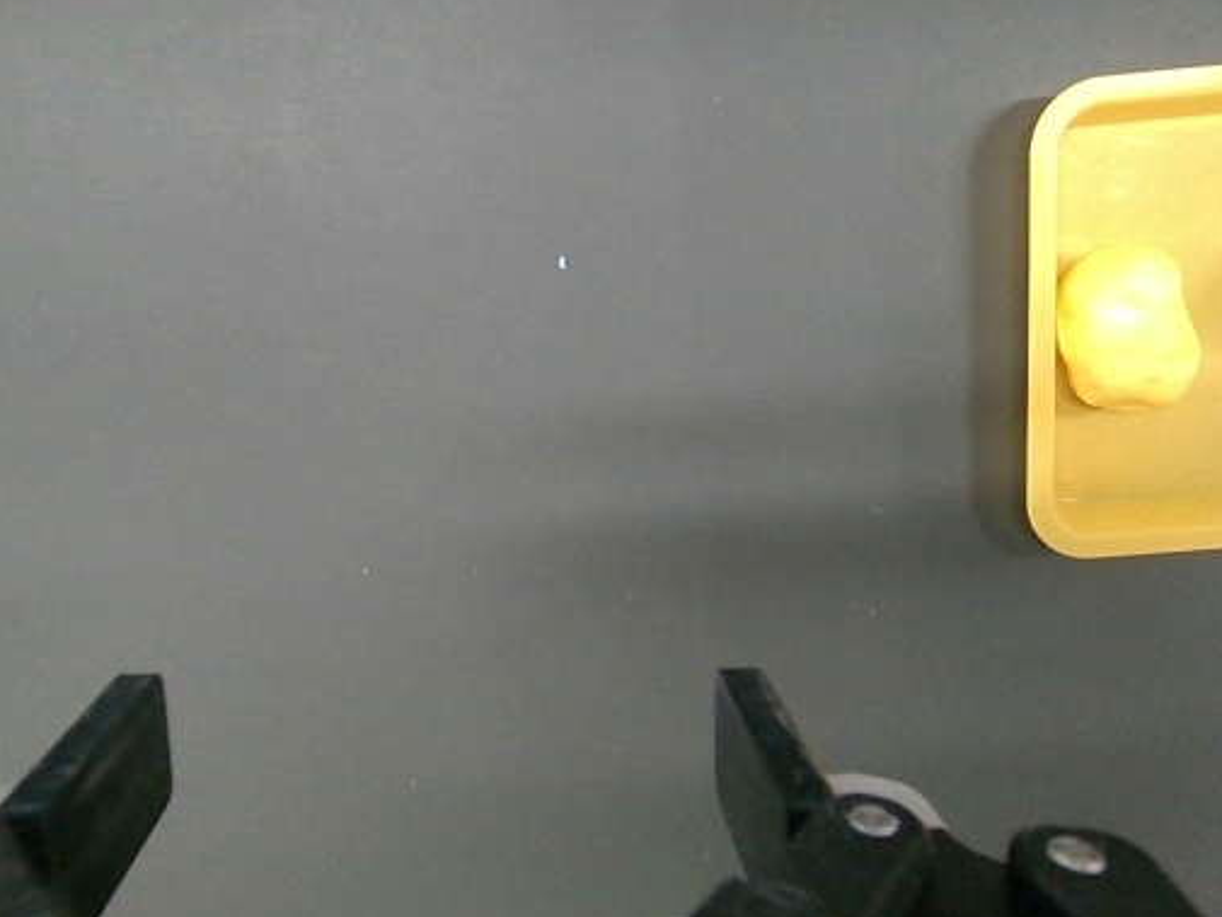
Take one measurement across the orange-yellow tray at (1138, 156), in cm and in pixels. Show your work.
Actual size ≈ 26.6 cm
Edges: (1148, 73), (1148, 552)
Size in pixels = 552 − 73 = 479 px
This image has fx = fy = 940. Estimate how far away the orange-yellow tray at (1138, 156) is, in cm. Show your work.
Distance from the camera = focal length × actual size / size in pixels = 940 × 26.6 / 479 = 52.2 cm
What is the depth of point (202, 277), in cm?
54.4
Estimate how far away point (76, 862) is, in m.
0.12
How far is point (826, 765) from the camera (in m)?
0.59
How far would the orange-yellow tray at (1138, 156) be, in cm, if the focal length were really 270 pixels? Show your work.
Distance from the camera = focal length × actual size / size in pixels = 270 × 26.6 / 479 = 15.0 cm
